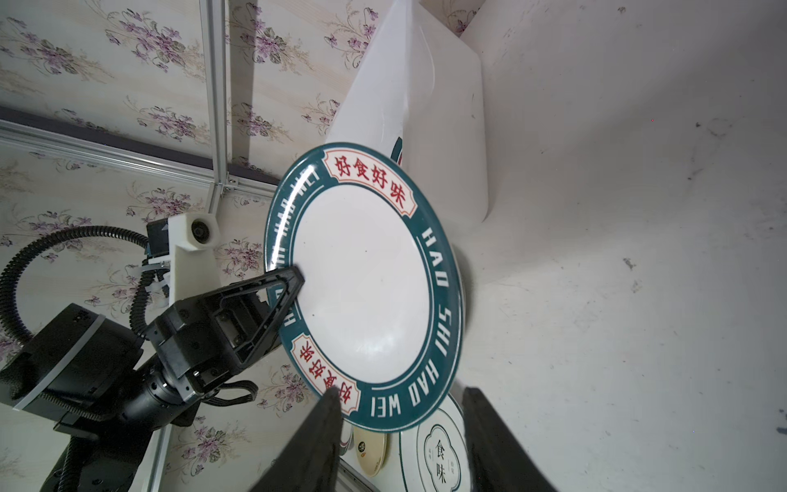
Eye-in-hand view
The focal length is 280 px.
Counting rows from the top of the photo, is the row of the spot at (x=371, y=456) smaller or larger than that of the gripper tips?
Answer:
larger
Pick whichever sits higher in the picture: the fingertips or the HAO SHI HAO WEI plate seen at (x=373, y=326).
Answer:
the HAO SHI HAO WEI plate seen at (x=373, y=326)
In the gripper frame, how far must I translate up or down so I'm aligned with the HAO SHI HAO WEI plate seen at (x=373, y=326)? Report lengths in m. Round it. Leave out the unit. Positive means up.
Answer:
-0.05
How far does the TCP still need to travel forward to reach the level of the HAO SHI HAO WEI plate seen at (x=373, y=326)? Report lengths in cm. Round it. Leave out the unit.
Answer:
9
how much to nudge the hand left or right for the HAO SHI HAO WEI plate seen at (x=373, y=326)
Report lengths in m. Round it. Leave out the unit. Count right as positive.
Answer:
-0.02
